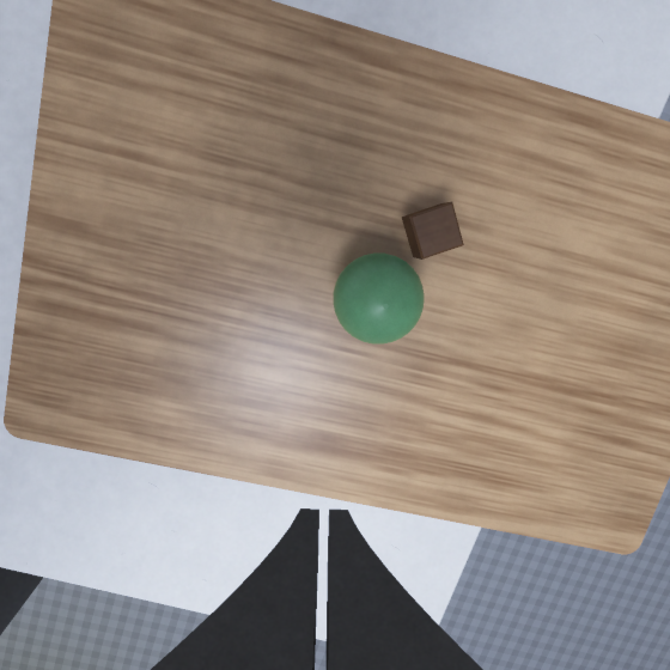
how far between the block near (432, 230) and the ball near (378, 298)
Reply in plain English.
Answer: Best guess: 2.5 in.
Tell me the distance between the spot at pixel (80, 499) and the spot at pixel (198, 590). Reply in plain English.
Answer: They're about 4.7 in apart.
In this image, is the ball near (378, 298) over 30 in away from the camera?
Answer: No.
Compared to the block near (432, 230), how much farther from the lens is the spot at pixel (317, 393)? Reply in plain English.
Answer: I'd say 2.0 in.
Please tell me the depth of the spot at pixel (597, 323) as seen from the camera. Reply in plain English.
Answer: Somewhere near 14.3 in.
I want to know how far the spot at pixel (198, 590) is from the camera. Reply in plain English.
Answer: That's 15.4 in.
